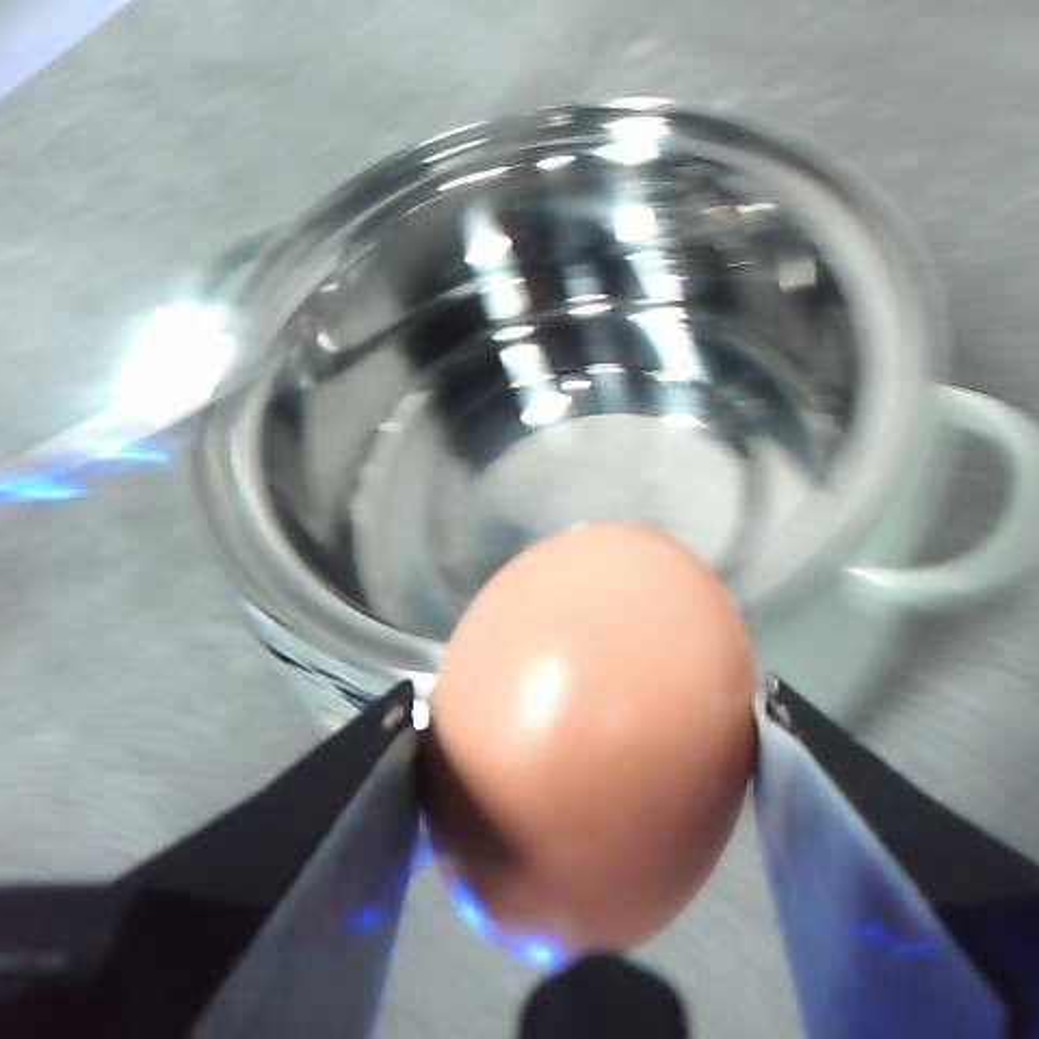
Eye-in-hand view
- the egg seen at (587,747) - width (m): 0.040
- measured depth of the egg seen at (587,747) (m): 0.107
